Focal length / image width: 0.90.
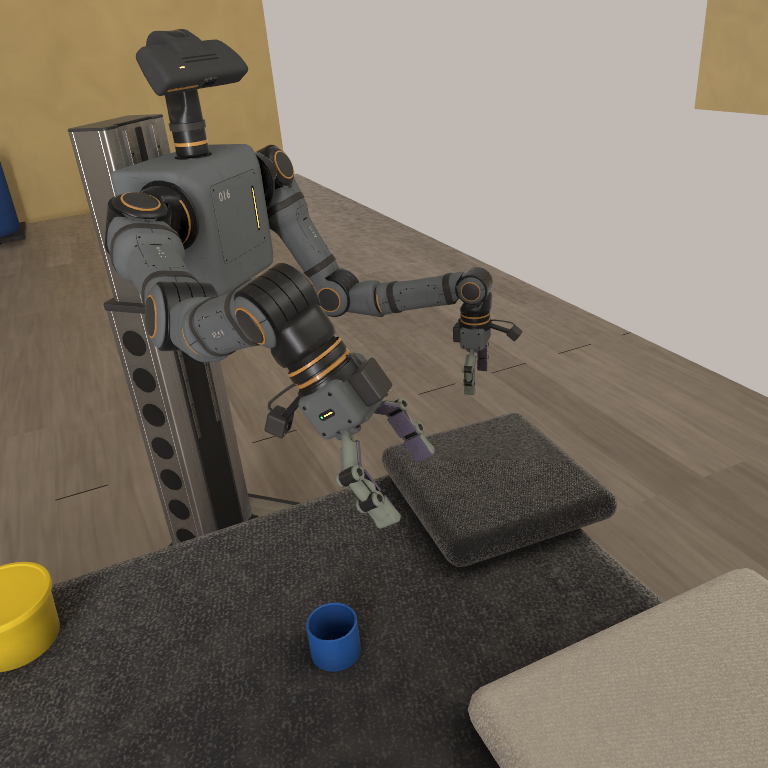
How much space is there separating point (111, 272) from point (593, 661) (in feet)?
3.713

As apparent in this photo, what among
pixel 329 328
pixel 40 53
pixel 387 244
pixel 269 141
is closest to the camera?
pixel 329 328

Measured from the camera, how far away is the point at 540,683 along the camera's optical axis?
74.0cm

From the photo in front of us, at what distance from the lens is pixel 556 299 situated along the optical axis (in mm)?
3746

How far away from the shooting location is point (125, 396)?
3128 mm

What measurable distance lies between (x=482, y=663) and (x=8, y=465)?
2.432 m

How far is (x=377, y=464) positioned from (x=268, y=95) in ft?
18.055

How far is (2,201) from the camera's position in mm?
5737

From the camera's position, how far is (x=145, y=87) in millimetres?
6394

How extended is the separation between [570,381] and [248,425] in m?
1.353

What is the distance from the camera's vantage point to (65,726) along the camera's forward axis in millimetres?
797

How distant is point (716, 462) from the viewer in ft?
7.676

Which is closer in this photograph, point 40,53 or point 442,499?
point 442,499

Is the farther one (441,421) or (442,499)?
(441,421)

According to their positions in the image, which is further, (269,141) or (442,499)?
(269,141)

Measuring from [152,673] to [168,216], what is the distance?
69.3 cm

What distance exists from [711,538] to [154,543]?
5.553 ft

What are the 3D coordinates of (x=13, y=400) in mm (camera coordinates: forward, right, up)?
(3182, -1702, -76)

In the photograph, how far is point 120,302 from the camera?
4.633ft

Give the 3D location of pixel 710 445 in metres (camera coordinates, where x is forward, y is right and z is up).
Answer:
(2.430, 1.145, -0.216)

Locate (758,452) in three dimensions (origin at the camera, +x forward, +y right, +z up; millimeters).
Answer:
(2371, 1282, -234)

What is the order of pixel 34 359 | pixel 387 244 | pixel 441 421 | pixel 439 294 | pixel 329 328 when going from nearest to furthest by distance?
pixel 329 328
pixel 439 294
pixel 441 421
pixel 34 359
pixel 387 244

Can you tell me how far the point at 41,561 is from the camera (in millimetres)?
2164
